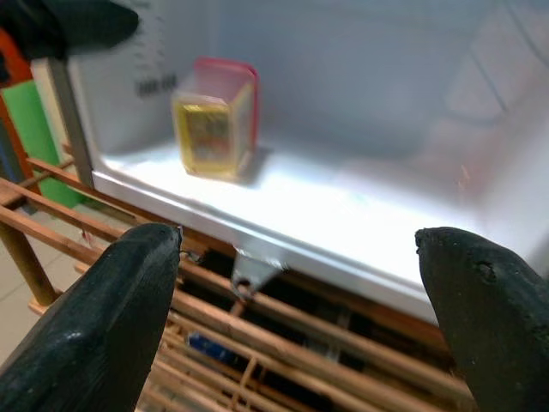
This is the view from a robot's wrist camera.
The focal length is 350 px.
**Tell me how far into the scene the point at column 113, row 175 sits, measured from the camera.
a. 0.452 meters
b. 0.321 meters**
b

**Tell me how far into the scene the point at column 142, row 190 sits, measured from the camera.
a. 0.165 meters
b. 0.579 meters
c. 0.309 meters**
c

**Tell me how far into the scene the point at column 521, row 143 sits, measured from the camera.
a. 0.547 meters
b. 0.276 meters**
b

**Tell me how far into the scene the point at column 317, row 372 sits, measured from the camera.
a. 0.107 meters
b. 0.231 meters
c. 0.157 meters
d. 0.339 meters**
b

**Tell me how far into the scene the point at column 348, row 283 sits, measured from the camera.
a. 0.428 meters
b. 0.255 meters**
b

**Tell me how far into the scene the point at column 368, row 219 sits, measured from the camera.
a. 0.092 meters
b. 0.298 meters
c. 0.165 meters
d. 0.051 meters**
b

